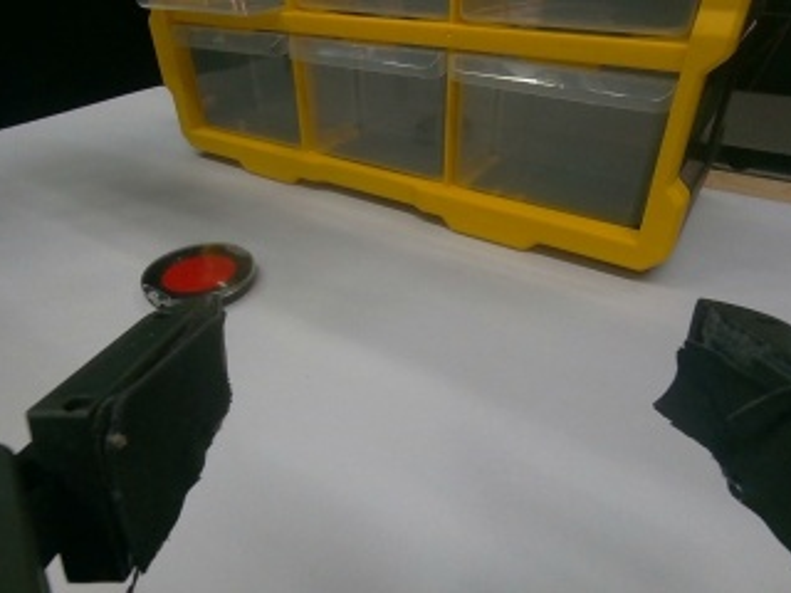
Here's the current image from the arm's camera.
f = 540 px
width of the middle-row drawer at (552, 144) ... 3.0in
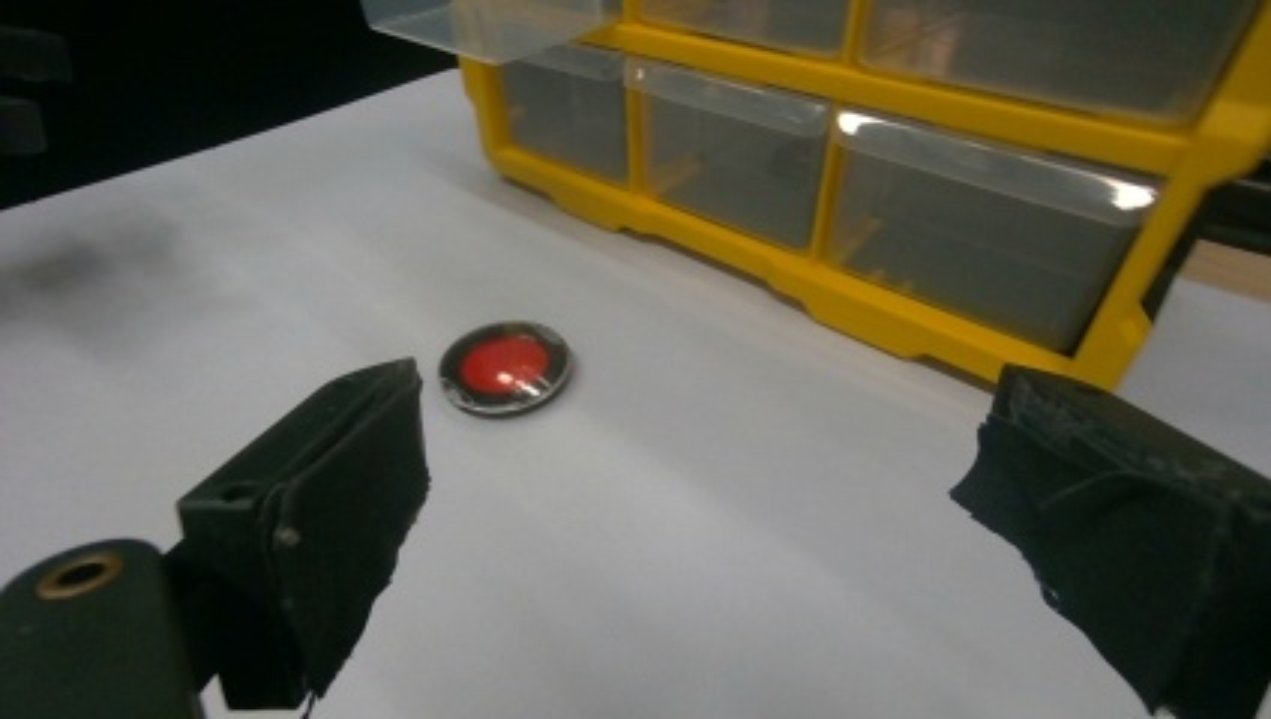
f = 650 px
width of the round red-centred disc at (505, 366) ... 2.3in
